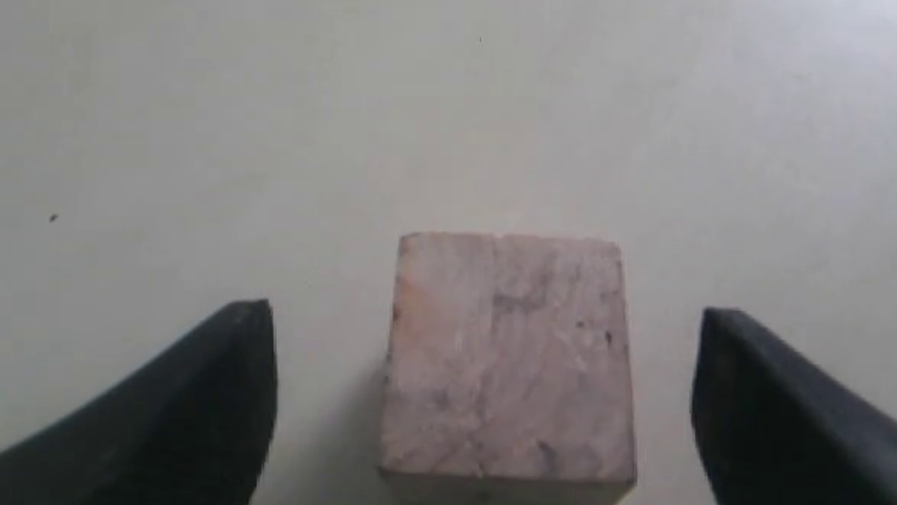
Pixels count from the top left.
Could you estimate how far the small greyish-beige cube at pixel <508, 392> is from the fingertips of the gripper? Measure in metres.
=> 0.005
